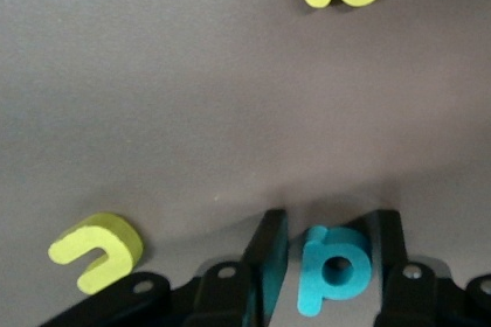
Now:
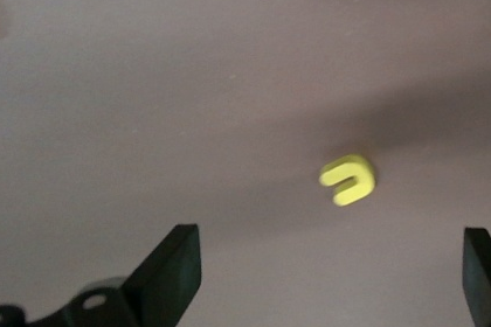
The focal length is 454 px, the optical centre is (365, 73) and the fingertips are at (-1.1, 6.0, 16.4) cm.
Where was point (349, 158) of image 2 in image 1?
[95, 219]
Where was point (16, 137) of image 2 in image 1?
out of view
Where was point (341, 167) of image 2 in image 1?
[81, 233]
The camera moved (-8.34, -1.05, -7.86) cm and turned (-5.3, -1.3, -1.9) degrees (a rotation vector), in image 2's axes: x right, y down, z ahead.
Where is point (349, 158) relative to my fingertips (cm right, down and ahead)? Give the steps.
Same point in image 1: (95, 219)
Lens distortion: small
With the camera's turn undone = (95, 219) rotated by (5.3, 1.3, 1.9) degrees = (111, 164)
Shift in x = 111 - 349 = -238 px
Pixels from centre = 111 - 365 = -254 px
Depth = (focal length * move right - pixels from centre * move ahead) / shift = (454 * (-8.34) - (-254) * (-7.86)) / (-238) = (-3786.36 - 1996.44) / (-238) = -5782.8 / (-238) = 24.3 cm
Right of the camera = (x - centre x) * depth / focal length = (349 - 365) * 24.3 / 454 = -0.9 cm
Down from the camera = (y - centre y) * depth / focal length = (158 - 73) * 24.3 / 454 = 4.5 cm
Offset = (right, down, depth) - fingertips = (-0.9, 4.5, 24.3) - (-1.1, 6.0, 16.4) = (0.2, -1.5, 7.9) cm
Between the fingers? no
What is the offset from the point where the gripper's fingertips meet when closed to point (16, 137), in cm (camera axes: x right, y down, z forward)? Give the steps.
Same point in image 1: out of view, so can't triangulate
Depth ≈ 24.1 cm
Right of the camera ≈ -18.7 cm
Down from the camera ≈ 3.5 cm
Offset = (right, down, depth) - fingertips = (-18.7, 3.5, 24.1) - (-1.1, 6.0, 16.4) = (-17.6, -2.5, 7.7) cm
Between the fingers? no
